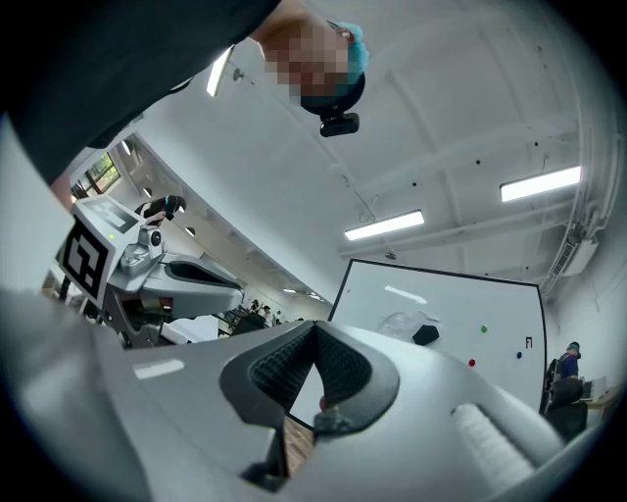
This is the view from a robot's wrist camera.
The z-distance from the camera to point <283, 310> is 5.29 m.
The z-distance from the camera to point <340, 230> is 3.55 m.
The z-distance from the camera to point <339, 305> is 0.74 m.
